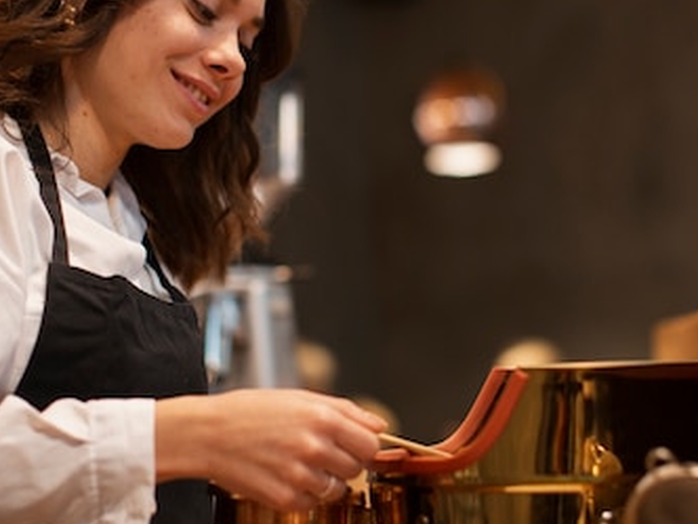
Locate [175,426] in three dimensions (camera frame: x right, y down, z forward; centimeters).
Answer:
(-13, 13, 122)

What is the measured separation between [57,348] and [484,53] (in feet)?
20.9

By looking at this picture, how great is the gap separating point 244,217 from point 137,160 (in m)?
0.17

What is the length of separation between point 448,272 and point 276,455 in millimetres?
6605

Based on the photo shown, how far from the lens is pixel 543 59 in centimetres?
747

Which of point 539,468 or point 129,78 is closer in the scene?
point 539,468

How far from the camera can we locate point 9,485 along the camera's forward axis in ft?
4.00

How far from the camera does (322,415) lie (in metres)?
1.17

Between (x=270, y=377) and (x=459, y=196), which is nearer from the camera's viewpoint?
(x=270, y=377)

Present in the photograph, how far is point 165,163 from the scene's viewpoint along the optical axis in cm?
191

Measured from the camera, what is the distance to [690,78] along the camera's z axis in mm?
7093

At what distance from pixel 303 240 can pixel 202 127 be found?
17.8ft

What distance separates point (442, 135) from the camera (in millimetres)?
5802

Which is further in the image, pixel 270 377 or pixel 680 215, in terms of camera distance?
pixel 680 215

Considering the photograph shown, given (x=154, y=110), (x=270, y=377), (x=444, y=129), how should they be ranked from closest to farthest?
(x=154, y=110)
(x=270, y=377)
(x=444, y=129)

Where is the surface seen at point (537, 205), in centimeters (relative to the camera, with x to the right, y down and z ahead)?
(89, -27, 748)

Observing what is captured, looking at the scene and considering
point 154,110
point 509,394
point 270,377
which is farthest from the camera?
point 270,377

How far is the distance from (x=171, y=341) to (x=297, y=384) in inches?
58.0

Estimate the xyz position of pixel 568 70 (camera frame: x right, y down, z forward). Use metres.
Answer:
(1.03, -0.90, 7.41)

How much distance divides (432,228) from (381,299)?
17.8 inches

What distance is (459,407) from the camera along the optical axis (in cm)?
782

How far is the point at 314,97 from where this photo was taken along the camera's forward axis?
7.55 metres

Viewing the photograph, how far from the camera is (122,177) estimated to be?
72.7 inches
